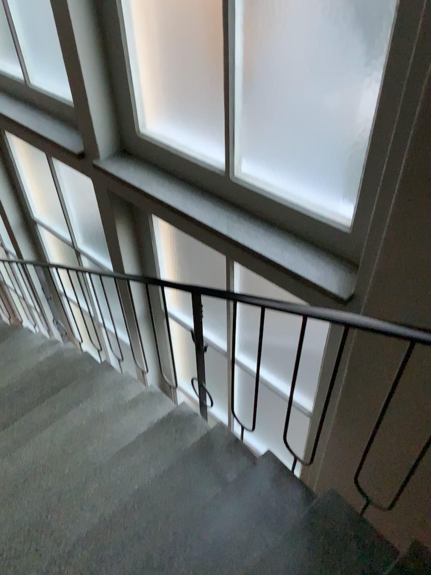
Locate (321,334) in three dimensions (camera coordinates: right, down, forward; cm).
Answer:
(50, 25, 223)

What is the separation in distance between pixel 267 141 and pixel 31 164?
2317mm

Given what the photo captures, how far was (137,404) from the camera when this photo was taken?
2918mm

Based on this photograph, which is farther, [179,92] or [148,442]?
[148,442]

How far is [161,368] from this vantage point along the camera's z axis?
9.59 ft

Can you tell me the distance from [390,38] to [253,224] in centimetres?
93

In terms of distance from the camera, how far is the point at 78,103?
230cm

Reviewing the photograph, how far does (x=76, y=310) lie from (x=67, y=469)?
1435mm

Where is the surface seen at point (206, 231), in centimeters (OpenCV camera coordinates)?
(-4, -22, 210)

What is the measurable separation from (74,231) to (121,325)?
3.90 ft

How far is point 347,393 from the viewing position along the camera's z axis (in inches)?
74.6

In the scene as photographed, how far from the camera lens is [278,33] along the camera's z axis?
5.14ft

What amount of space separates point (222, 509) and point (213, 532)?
3.9 inches

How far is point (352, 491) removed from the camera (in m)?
2.19

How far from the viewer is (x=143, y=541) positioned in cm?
189

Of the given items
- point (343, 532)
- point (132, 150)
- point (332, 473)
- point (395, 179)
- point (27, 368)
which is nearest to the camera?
point (395, 179)

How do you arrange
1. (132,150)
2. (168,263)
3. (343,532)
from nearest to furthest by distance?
1. (343,532)
2. (132,150)
3. (168,263)

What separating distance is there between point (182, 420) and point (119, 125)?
160cm

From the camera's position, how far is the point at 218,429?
2.42m

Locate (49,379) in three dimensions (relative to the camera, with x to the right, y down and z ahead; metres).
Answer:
(-1.28, 0.76, 3.69)

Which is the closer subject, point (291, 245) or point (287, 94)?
point (287, 94)

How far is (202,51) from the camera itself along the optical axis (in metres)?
1.82

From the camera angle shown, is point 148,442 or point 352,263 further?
point 148,442
